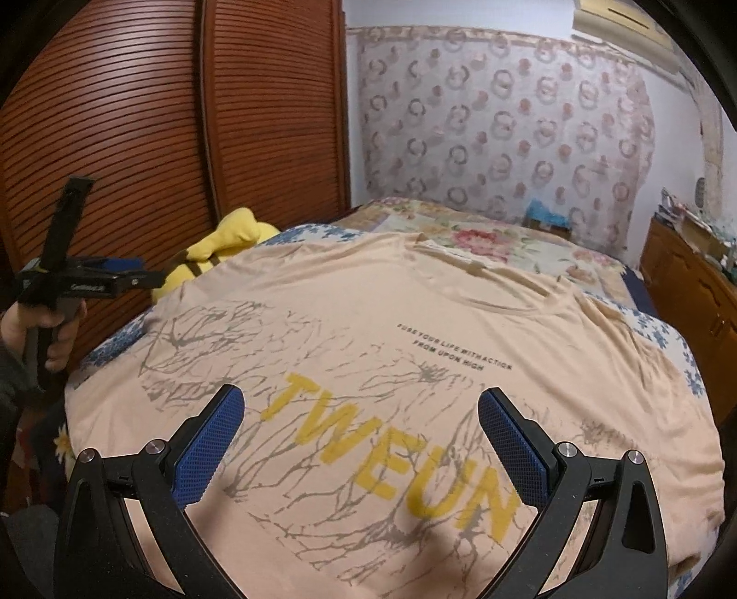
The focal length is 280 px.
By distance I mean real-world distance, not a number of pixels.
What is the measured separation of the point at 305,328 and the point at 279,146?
3.024 feet

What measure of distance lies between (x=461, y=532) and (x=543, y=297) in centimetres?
26.6

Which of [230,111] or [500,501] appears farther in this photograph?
[230,111]

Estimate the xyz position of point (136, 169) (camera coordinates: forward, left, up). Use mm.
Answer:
(511, 597, 363)

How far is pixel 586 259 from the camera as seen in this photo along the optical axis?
98.3 cm

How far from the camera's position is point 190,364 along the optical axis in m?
0.214

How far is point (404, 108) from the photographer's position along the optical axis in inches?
68.38

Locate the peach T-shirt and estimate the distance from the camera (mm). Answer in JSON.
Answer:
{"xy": [415, 350], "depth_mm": 228}

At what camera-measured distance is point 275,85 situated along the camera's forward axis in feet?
2.494

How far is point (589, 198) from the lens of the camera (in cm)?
139.0

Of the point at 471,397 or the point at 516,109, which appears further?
the point at 516,109

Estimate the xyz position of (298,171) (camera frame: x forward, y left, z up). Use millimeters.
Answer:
(1036, 250, 540)

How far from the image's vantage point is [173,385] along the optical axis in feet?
0.634

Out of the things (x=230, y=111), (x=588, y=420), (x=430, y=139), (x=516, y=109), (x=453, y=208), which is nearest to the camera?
(x=588, y=420)

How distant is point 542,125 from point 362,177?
4.984ft

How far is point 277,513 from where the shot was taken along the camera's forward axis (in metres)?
0.121

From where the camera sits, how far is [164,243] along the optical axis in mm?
671

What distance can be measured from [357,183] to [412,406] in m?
2.349
